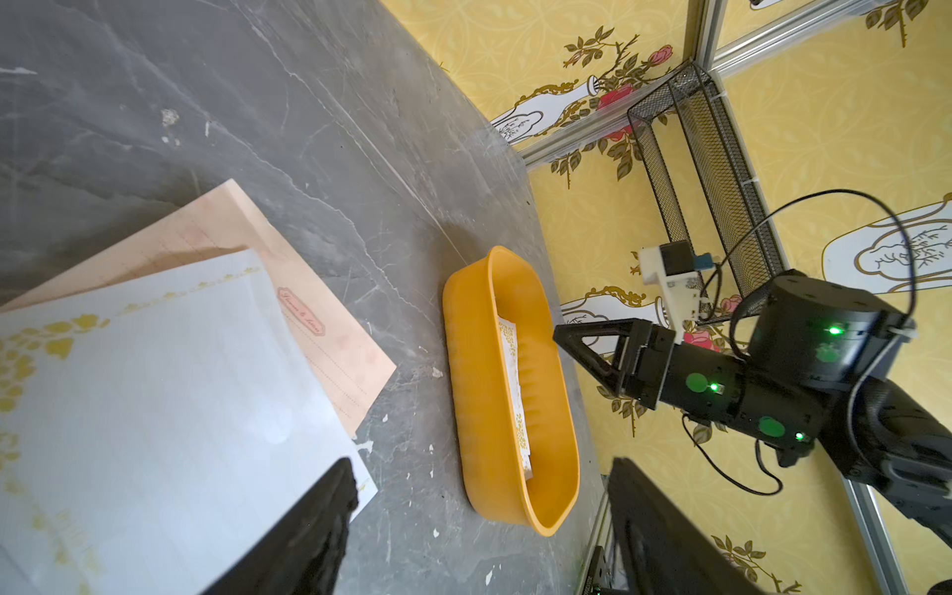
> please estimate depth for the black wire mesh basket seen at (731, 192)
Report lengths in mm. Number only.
584
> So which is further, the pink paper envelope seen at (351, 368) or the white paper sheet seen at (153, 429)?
pink paper envelope
